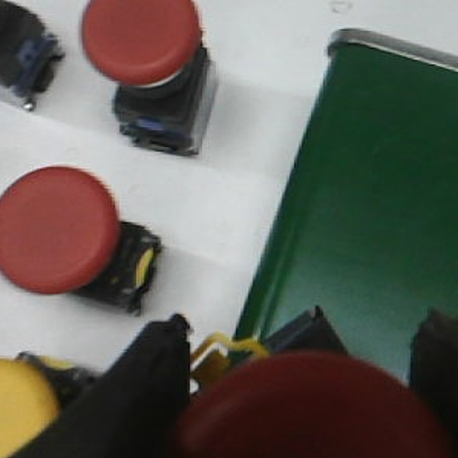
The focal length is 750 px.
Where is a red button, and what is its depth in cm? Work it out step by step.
Location: (55, 229)
Edge pixels: (7, 277), (100, 184)
Size in pixels = √((100 − 7)² + (277 − 184)²) = 132 px
Actual size ≈ 3.7 cm
Distance = focal length × actual size / size in pixels = 750 × 3.7 / 132 = 21.0 cm
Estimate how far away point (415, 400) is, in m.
0.103
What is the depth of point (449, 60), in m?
0.239
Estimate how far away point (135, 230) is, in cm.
25.5
